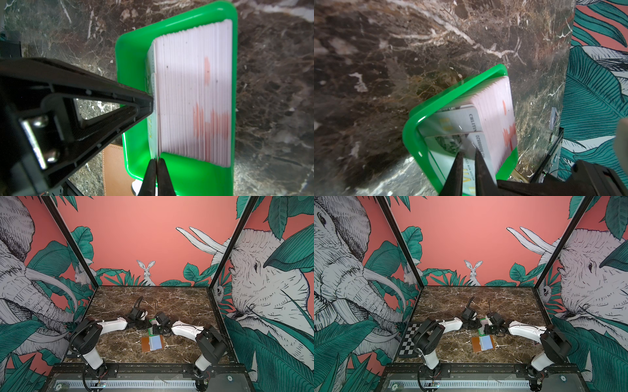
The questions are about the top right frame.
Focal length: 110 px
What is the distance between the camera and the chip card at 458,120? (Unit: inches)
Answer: 3.2 in
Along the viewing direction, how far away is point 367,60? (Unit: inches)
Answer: 2.9 in
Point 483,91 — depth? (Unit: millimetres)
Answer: 85 mm
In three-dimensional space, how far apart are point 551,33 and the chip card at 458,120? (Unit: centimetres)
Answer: 33.5 cm
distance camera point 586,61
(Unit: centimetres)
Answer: 44.2 cm
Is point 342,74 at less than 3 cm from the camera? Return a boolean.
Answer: False
